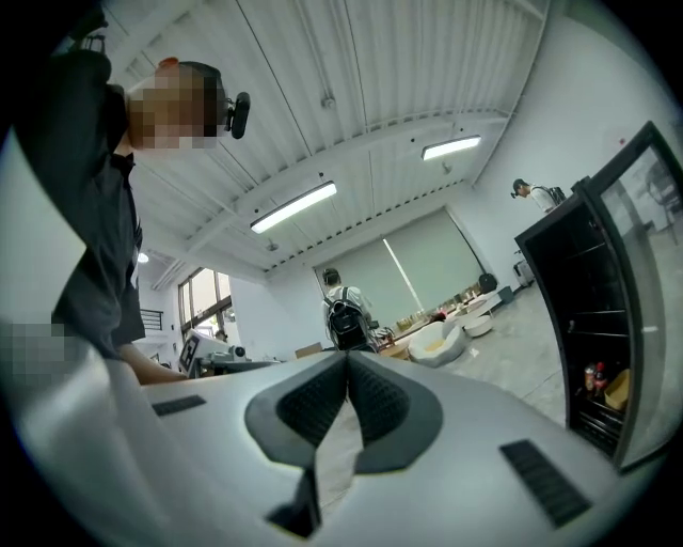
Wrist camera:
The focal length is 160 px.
camera-to-surface at x=380, y=308 distance ... 3.2 meters
the surface at x=286, y=268 camera distance ... 3.5 meters
the surface at x=208, y=277 distance from viewpoint ... 4.4 meters
camera range to the surface at x=470, y=165 ... 2.6 meters
the surface at x=320, y=317 distance from viewpoint ... 3.2 meters
the surface at x=291, y=267 range from camera ... 3.5 meters
the surface at x=418, y=185 distance from viewpoint ... 2.8 meters
